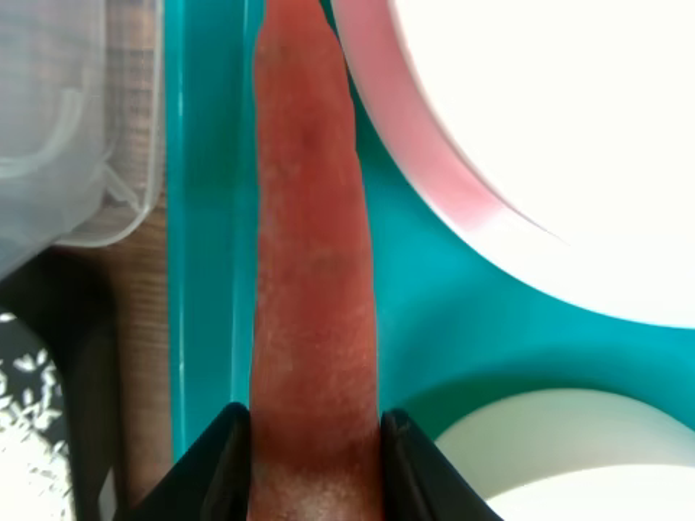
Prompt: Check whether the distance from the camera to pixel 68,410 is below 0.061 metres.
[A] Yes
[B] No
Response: [B]

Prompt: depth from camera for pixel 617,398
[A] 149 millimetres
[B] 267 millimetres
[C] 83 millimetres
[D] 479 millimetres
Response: [A]

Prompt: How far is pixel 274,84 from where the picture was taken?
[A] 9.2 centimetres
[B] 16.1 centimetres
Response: [A]

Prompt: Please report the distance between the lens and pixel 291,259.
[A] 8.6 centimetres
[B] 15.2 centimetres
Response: [A]

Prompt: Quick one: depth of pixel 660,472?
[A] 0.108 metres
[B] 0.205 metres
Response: [A]

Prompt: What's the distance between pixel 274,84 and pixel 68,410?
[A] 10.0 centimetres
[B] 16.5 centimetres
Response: [A]

